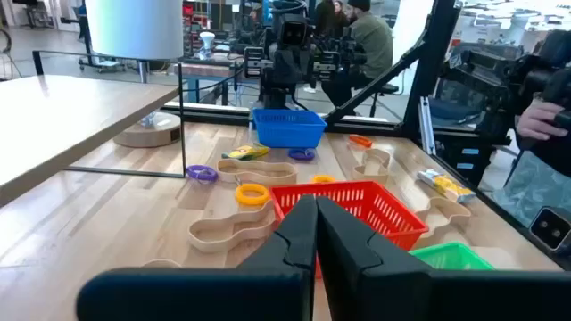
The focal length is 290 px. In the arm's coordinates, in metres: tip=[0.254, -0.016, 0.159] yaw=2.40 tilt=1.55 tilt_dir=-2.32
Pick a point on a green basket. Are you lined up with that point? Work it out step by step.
Green basket: pixel (451, 255)
Spot straight below the gripper: below the image
Error right in the image ~ 0.177 m
Error up in the image ~ 0.153 m
Image right, in the arm's axes = (cos(yaw), sin(yaw)) = (cos(2.40), sin(2.40)) = (-0.737, 0.675)
Image up, in the arm's axes = (-sin(yaw), cos(yaw)) = (-0.675, -0.737)
Move = error right * image right + error up * image up = 0.177 * (-0.737, 0.675) + 0.153 * (-0.675, -0.737) = (-0.234, 0.007) m
Target = tip + move = (0.254, -0.016) + (-0.234, 0.007) = (0.020, -0.009) m
Length of the move = sqrt((-0.234)**2 + 0.007**2) = 0.234 m
Lined up (within 0.02 m)? 0.234 >= 0.02, so no
